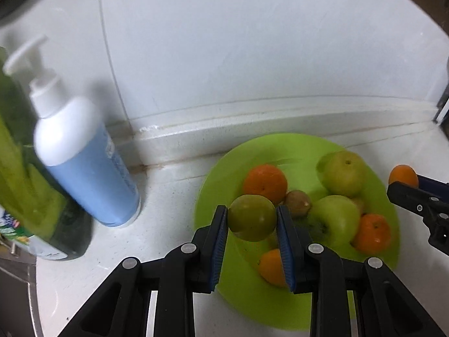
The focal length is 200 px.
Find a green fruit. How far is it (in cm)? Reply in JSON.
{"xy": [252, 220], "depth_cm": 10.5}
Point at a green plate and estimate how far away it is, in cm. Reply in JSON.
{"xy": [254, 147], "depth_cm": 23.1}
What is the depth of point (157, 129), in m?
0.20
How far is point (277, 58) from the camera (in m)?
0.19
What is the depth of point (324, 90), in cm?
24.0
